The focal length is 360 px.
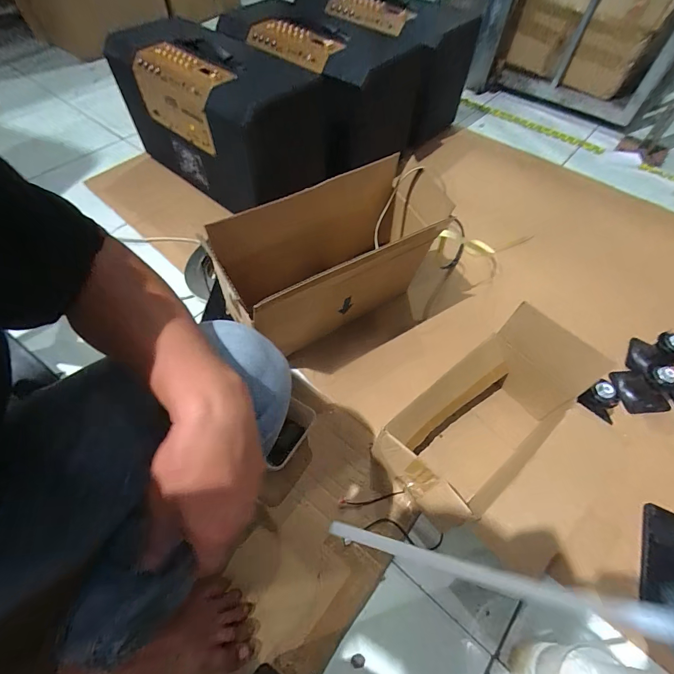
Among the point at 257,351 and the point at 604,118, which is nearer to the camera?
the point at 257,351

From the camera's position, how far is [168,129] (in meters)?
0.97

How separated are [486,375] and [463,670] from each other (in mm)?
447

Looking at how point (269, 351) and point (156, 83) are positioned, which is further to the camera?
point (156, 83)

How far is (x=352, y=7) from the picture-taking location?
3.727ft

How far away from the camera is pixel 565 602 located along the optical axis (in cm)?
25.7

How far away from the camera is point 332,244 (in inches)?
29.01

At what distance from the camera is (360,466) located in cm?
66.1

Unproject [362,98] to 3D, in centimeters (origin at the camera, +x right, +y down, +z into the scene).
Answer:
(6.9, -65.5, 98.6)

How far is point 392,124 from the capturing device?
122.6 centimetres

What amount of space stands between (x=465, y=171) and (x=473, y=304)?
60.1 cm

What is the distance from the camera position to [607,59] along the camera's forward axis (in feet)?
4.39

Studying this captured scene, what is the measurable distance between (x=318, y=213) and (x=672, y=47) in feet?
4.80

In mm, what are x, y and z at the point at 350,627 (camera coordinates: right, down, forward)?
(20, 433, 535)

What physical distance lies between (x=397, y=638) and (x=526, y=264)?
2.901ft

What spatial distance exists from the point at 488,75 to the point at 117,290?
184.3 cm

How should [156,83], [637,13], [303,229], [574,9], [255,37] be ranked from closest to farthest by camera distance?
[303,229] → [156,83] → [255,37] → [637,13] → [574,9]

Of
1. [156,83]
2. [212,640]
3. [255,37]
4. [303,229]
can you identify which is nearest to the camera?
[212,640]

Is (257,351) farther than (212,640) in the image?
No

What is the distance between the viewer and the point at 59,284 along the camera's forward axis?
14.54 inches

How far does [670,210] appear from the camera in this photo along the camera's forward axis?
1.14 metres

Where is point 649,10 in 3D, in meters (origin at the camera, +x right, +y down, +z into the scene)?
(1.037, -1.085, 1.194)

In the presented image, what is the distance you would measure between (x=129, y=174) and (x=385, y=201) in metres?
1.11
